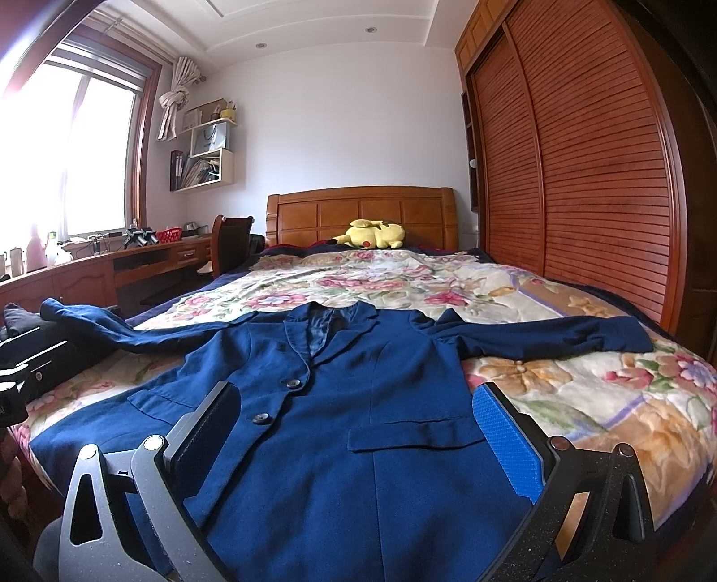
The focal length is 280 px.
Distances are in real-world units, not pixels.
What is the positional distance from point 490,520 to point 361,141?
2.251m

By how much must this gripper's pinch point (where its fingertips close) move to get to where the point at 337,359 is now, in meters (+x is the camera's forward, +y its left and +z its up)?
(0.216, 0.020, -0.021)

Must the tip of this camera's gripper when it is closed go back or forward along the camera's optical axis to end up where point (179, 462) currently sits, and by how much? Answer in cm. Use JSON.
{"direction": "back", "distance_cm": 6.6}

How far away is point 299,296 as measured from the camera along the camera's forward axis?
76.0 cm

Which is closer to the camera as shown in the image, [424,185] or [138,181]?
[138,181]

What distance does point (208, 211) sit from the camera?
210.8 centimetres

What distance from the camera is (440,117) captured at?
1.775 meters

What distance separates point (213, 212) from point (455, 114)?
210.8 centimetres

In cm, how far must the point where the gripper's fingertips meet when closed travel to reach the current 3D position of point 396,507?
8.5

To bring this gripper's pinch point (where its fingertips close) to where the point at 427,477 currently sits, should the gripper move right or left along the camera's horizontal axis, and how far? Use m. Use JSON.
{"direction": "right", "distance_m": 0.048}

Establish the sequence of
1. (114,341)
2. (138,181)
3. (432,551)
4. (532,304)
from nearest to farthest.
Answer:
(432,551), (114,341), (532,304), (138,181)

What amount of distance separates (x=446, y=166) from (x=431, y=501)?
2211 mm

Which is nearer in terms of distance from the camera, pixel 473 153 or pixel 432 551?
pixel 432 551

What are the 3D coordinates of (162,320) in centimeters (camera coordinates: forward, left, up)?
(57.1, 44.5, -2.1)

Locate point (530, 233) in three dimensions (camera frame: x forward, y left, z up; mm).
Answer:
(1038, -758, 334)

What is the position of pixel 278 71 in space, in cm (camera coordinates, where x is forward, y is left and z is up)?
(171.7, 61.7, 199.9)

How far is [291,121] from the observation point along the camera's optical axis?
1.867m

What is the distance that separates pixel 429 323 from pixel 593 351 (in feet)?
0.886

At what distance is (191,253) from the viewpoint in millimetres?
1768

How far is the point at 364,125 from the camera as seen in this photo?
6.062 feet

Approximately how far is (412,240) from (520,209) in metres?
0.944

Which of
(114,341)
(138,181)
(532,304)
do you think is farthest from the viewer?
(138,181)

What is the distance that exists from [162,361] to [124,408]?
0.526ft

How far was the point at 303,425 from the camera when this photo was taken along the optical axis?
22.4 cm

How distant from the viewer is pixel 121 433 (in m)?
0.178

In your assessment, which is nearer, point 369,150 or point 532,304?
point 532,304

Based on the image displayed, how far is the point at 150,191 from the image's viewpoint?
1613 millimetres
